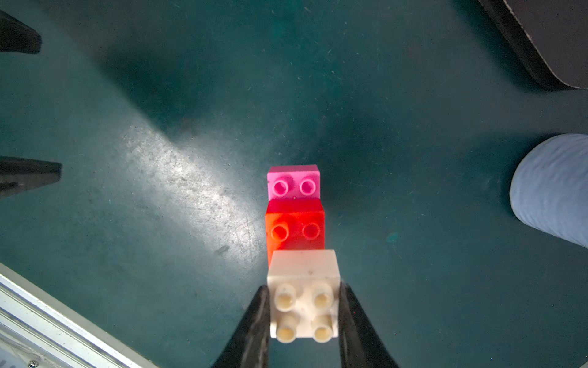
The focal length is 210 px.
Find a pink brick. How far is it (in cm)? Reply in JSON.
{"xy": [292, 182], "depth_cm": 12.1}
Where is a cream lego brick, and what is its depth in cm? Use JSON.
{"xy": [303, 275], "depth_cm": 8.7}
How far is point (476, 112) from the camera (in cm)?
21.7
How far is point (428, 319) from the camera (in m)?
0.278
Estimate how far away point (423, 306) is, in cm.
27.2
